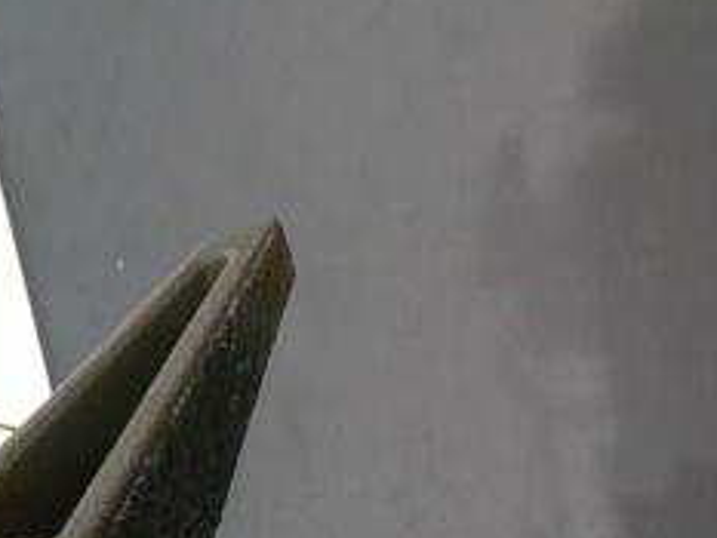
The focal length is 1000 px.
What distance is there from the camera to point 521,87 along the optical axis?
305 mm

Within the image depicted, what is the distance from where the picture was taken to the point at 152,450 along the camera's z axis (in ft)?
0.30

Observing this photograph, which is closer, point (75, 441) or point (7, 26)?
point (75, 441)

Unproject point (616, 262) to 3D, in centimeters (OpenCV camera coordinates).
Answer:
(8.2, -0.2, 31.0)

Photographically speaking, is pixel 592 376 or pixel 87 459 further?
pixel 592 376

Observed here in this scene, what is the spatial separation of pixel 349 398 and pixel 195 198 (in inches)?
3.30

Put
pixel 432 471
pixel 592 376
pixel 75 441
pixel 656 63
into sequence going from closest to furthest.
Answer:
pixel 75 441
pixel 656 63
pixel 592 376
pixel 432 471

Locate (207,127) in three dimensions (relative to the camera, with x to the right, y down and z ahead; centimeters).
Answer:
(-4.6, -4.5, 34.1)

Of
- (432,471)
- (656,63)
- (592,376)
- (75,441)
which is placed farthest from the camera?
(432,471)

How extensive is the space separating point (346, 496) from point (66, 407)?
27.6 cm

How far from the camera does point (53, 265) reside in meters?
0.37

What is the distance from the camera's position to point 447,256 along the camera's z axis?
32.8 cm

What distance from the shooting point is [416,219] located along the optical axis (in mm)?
328

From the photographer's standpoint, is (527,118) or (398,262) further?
(398,262)

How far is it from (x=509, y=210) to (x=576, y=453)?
3.41 inches

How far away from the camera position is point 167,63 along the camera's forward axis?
1.114 feet

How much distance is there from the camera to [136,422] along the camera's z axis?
3.72 inches

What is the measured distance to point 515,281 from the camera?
32.3 centimetres

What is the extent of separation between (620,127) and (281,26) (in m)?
0.11

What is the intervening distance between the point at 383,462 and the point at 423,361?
42 millimetres

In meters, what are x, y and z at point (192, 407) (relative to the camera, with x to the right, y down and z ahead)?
(-0.015, 0.013, 0.100)

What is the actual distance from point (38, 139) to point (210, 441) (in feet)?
0.91

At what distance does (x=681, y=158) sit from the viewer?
29.5cm
